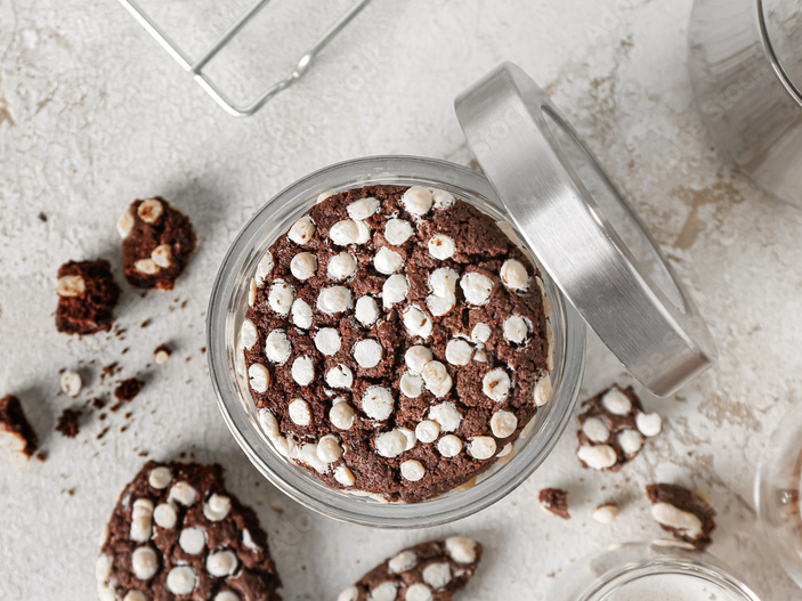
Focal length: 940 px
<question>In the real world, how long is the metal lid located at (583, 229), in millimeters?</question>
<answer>96 millimeters</answer>
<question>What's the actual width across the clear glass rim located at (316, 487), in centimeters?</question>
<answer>10.5 centimeters</answer>
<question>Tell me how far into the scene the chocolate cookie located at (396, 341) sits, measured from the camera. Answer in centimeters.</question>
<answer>26.3 centimeters</answer>
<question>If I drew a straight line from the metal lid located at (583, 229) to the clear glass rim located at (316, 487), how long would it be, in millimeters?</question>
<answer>109 millimeters</answer>
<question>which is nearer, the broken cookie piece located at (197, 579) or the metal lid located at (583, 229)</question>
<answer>The metal lid</answer>
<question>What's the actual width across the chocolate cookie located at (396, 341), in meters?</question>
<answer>0.088 meters</answer>
